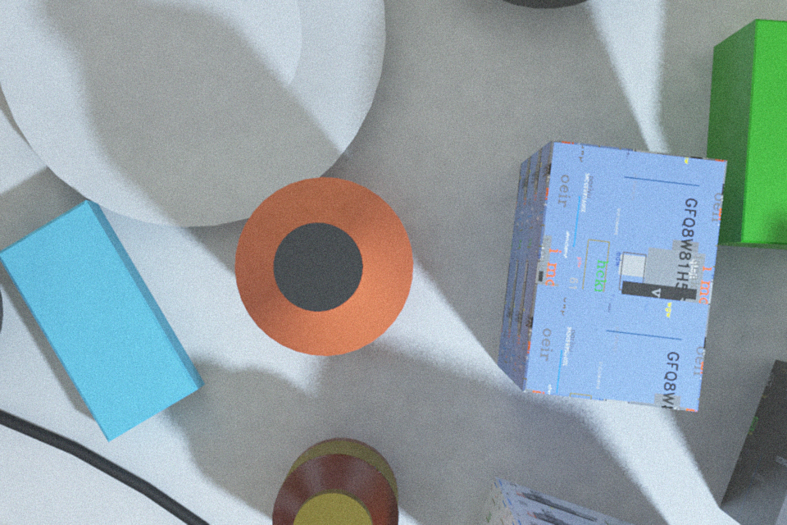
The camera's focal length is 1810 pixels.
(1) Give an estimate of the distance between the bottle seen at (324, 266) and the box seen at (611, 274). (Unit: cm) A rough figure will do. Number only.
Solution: 10
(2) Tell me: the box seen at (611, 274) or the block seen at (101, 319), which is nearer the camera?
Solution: box
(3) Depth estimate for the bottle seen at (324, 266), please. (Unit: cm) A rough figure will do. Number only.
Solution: 61
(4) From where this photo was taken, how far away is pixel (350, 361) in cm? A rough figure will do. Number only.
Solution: 79
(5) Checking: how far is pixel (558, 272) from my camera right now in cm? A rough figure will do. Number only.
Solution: 63
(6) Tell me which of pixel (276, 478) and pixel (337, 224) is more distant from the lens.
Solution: pixel (276, 478)
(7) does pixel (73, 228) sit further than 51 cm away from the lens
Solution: yes
